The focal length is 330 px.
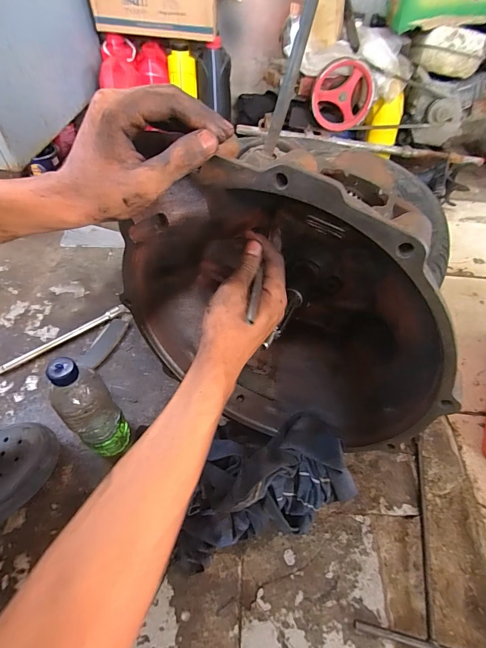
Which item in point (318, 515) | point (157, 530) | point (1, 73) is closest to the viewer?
point (157, 530)

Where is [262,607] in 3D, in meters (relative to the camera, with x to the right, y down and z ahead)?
(0.025, 0.371, 0.428)

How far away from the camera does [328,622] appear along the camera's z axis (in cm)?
41.9

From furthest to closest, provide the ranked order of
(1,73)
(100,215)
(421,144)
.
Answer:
(421,144) > (1,73) > (100,215)

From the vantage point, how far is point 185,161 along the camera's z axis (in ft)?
0.732

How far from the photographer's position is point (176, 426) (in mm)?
255

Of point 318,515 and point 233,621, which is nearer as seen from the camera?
point 233,621

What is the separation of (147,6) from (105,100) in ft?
3.572

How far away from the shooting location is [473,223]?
1.035 meters

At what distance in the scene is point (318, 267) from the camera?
445 mm

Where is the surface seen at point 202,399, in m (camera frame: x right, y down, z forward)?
(-0.032, 0.061, 0.264)

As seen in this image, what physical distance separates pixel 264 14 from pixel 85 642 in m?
1.504

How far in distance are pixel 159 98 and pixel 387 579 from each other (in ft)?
2.002

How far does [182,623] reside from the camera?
0.417 meters

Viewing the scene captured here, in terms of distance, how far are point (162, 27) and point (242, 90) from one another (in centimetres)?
42.0

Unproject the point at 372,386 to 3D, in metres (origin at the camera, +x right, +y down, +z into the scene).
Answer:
(0.163, 0.079, 0.413)

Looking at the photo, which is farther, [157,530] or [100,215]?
[100,215]

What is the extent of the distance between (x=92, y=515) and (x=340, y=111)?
1.241 meters

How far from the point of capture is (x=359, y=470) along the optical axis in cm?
53.5

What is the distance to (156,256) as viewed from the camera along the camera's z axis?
0.390 metres

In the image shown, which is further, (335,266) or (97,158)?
(335,266)

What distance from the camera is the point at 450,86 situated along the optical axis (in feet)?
3.409

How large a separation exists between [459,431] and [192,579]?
0.512 metres
